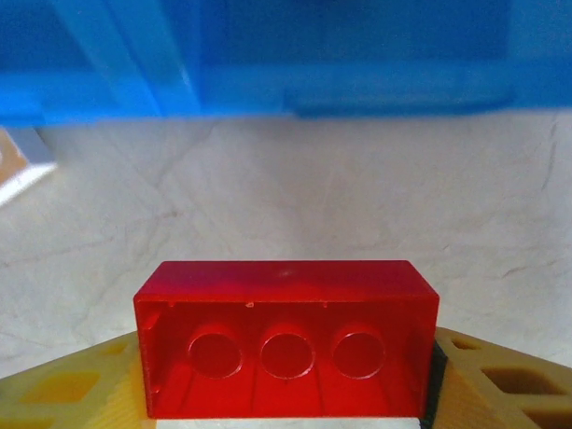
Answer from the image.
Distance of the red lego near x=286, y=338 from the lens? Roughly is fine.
It's roughly 8 centimeters from the lens.
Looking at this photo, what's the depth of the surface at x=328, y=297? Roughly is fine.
Roughly 8 centimeters.
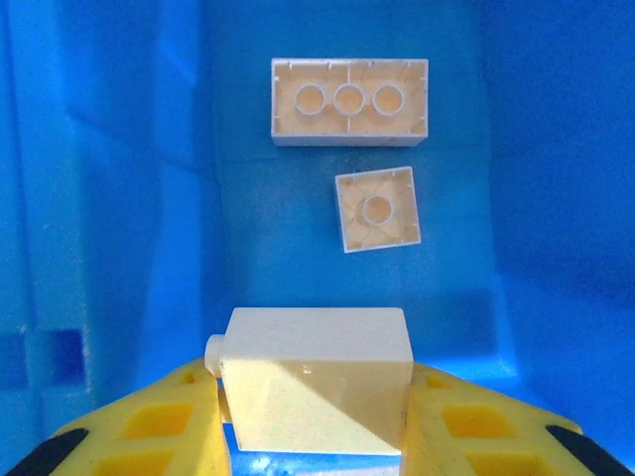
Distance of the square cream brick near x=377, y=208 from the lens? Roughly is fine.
It's roughly 16 centimeters from the lens.
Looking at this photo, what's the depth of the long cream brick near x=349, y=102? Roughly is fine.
Roughly 16 centimeters.
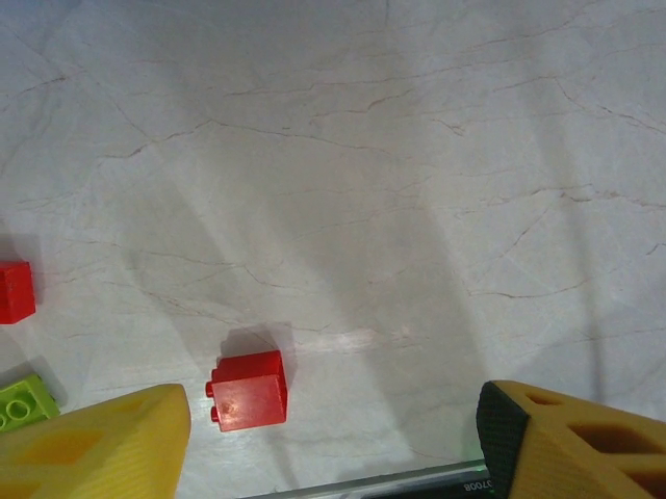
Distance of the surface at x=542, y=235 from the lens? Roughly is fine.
It's roughly 26 centimeters from the lens.
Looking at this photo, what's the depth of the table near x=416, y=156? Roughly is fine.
Roughly 24 centimeters.
